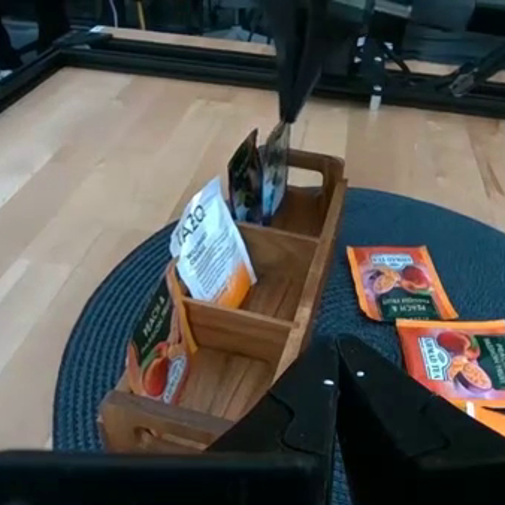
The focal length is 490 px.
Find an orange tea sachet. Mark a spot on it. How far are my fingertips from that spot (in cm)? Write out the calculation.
Where the fingertips would meet: pixel (322, 357), depth ≈ 11.0 cm
Orange tea sachet: pixel (401, 293), depth ≈ 34.8 cm
Ahead = object depth - fingertip depth = 34.8 - 11.0 = 23.8 cm
Right of the fingertips ≈ 7.9 cm
Down from the fingertips ≈ -0.4 cm
Distance = √(ahead² + right² + down²) = √(23.8² + 7.9² + (-0.4)²) = 25.1 cm
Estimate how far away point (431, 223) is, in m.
0.42
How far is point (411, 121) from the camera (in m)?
0.57
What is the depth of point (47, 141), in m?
0.48
